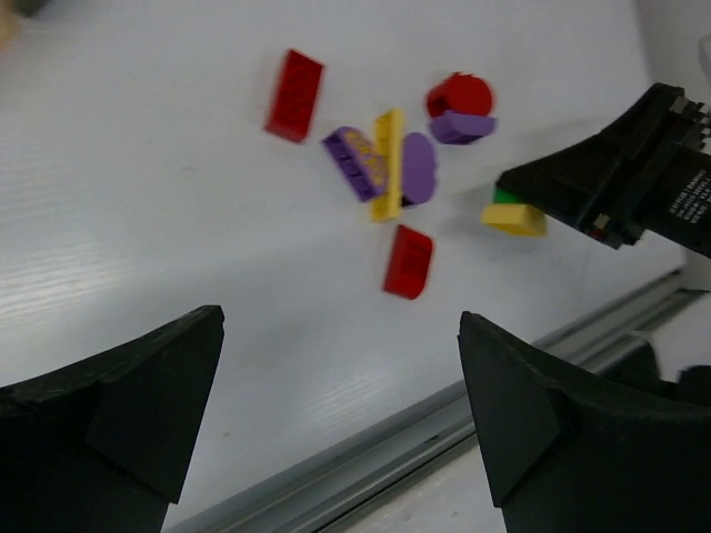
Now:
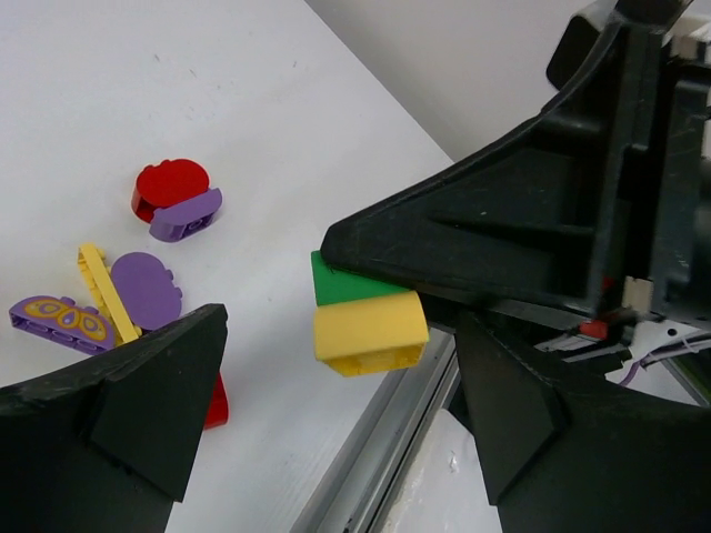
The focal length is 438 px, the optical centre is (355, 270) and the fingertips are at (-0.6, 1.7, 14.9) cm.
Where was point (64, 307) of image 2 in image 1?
[367, 147]
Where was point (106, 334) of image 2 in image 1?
[382, 183]
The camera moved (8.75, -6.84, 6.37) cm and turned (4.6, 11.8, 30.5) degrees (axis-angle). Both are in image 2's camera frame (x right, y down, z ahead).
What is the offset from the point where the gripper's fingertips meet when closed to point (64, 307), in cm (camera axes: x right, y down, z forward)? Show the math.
Match in image 1: (367, 147)
Lens distortion: small
Corrected for the turn = (367, 147) rotated by (-4.6, -11.8, -30.5) degrees = (225, 214)
Parallax in x = 225 - 64 = 161 px
Pixels from centre = 225 - 355 = -130 px
Depth = (focal length * move right - pixels from centre * move ahead) / parallax = (438 * 8.75 - (-130) * 6.37) / 161 = (3832.5 - (-828.1)) / 161 = 4660.6 / 161 = 28.9 cm
Right of the camera: about -19.4 cm
Down from the camera: about 2.4 cm
Offset = (right, down, depth) - fingertips = (-19.4, 2.4, 28.9) - (-0.6, 1.7, 14.9) = (-18.8, 0.7, 14.0) cm
Would the fingertips close on that exact spot? no
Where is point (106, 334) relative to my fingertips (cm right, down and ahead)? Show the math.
Match in image 1: (382, 183)
Lens distortion: small
Corrected for the turn = (382, 183) rotated by (-4.6, -11.8, -30.5) degrees = (256, 238)
Parallax in x = 256 - 106 = 150 px
Pixels from centre = 256 - 355 = -99 px
Depth = (focal length * move right - pixels from centre * move ahead) / parallax = (438 * 8.75 - (-99) * 6.37) / 150 = (3832.5 - (-630.63)) / 150 = 4463.13 / 150 = 29.8 cm
Right of the camera: about -17.2 cm
Down from the camera: about 4.4 cm
Offset = (right, down, depth) - fingertips = (-17.2, 4.4, 29.8) - (-0.6, 1.7, 14.9) = (-16.6, 2.7, 14.9) cm
Would the fingertips close on that exact spot? no
